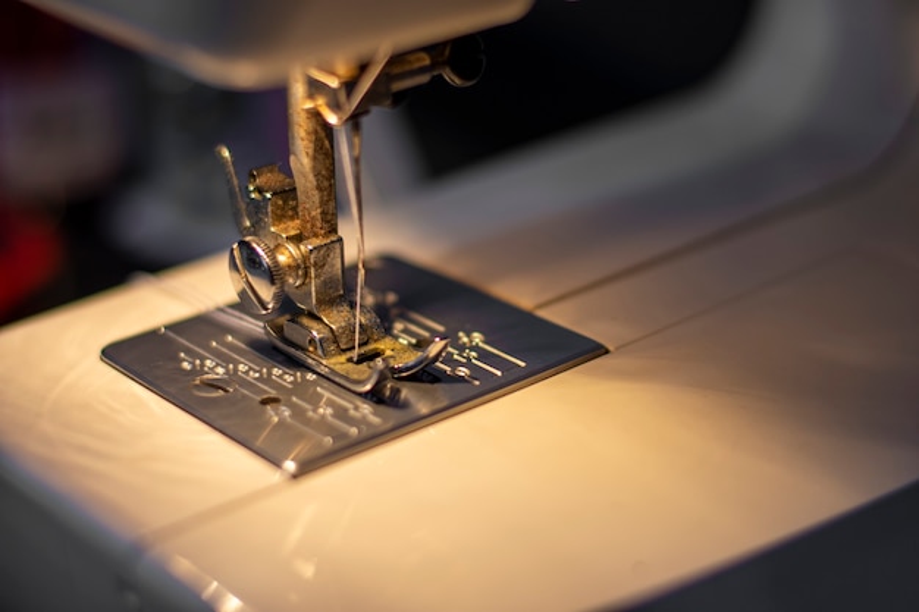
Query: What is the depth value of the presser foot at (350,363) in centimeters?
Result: 37.5 cm
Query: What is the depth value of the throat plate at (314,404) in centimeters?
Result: 36.7 cm
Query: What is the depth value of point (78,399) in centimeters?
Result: 38.0 cm
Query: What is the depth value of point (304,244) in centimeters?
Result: 36.8 cm
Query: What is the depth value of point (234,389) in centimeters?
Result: 37.3 cm
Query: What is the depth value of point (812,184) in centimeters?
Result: 46.3 cm
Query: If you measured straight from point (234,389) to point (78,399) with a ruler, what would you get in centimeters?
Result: 2.8 cm
